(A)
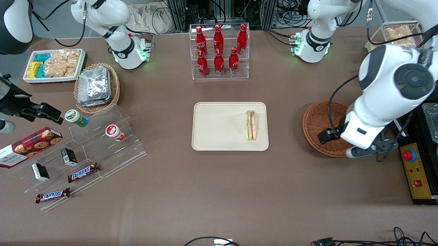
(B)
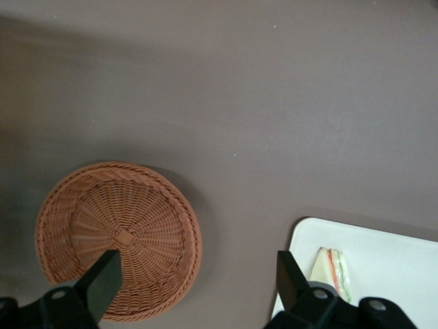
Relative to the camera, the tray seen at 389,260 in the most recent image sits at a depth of 20 in.
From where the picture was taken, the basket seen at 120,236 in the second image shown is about 20 in away.
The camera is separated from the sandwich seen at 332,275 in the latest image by 20 in.
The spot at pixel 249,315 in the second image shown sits 21 in from the camera.
